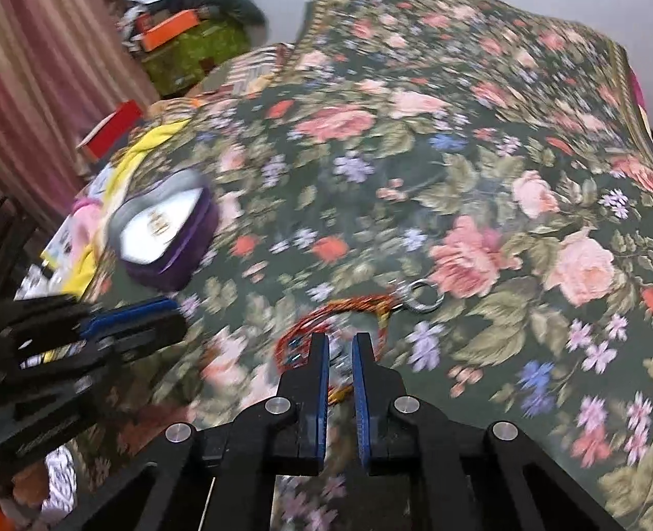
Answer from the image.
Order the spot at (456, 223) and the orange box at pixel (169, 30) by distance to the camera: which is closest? The spot at (456, 223).
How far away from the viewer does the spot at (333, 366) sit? About 0.162m.
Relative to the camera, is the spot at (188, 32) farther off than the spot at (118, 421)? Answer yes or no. Yes.
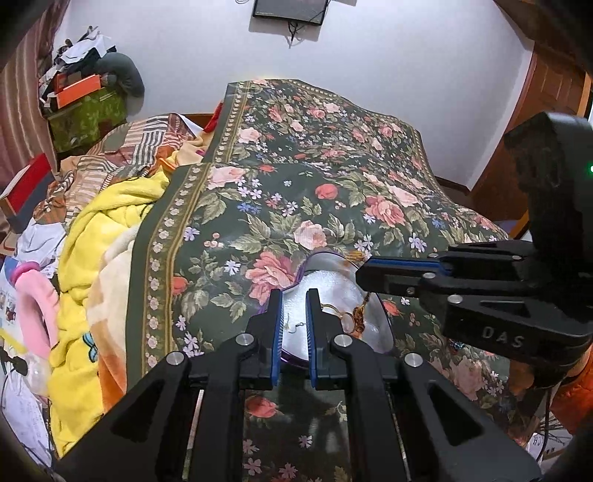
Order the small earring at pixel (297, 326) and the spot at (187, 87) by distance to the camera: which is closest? The small earring at pixel (297, 326).
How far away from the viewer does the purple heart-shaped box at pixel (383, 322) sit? About 0.157m.
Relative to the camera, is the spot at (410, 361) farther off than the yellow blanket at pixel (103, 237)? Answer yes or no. No.
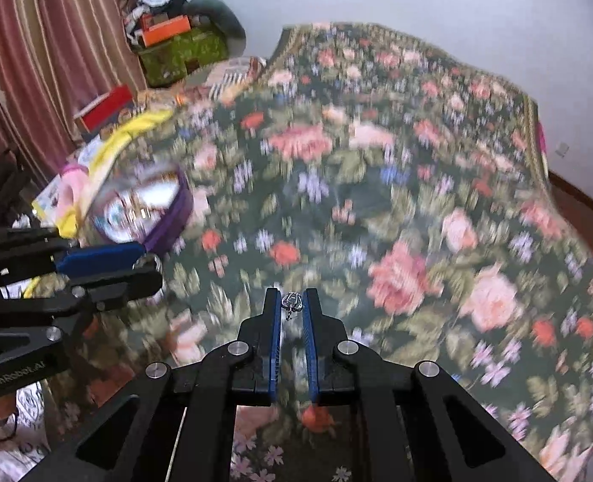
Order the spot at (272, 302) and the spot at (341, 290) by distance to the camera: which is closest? The spot at (272, 302).
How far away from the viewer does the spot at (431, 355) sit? About 0.127m.
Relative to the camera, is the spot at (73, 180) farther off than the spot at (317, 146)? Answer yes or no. Yes.
